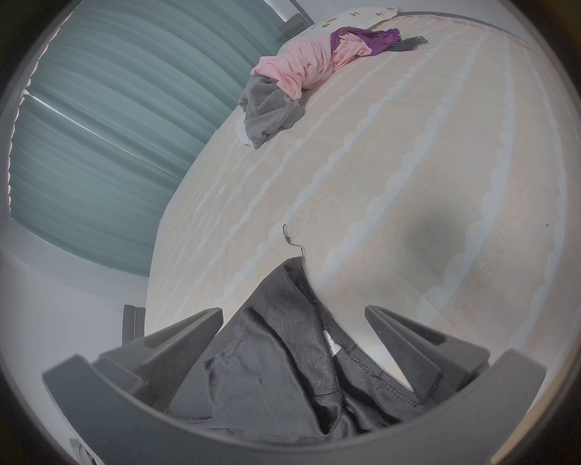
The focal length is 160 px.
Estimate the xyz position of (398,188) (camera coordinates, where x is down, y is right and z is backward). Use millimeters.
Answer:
(-37, 91, -114)

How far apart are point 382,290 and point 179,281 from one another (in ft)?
1.405

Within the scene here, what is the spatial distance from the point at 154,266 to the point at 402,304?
1037mm

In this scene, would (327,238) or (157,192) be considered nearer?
(327,238)

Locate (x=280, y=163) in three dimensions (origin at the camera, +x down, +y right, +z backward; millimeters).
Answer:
(-107, -16, -230)

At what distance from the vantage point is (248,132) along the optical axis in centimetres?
29.4

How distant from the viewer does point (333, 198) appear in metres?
0.150

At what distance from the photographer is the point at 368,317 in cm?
8.3

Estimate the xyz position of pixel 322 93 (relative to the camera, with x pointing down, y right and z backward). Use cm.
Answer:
(-27.5, 6.3, -24.3)

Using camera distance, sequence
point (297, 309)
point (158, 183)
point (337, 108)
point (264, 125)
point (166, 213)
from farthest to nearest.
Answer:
point (158, 183) > point (166, 213) > point (264, 125) > point (337, 108) > point (297, 309)

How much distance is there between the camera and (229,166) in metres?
0.369

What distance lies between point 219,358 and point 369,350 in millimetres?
182

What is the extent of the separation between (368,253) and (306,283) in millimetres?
58

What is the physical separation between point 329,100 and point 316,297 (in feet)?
0.991

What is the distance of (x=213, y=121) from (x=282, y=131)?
1227 mm

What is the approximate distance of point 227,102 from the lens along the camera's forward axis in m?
0.994

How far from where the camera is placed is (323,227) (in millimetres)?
146

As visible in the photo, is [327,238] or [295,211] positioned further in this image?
[295,211]

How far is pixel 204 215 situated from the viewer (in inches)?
14.05

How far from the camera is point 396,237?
0.104 m

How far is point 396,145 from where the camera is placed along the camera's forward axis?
0.124 meters

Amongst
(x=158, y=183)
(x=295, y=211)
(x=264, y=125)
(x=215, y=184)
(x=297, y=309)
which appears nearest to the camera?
(x=297, y=309)

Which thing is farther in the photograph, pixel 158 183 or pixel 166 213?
pixel 158 183
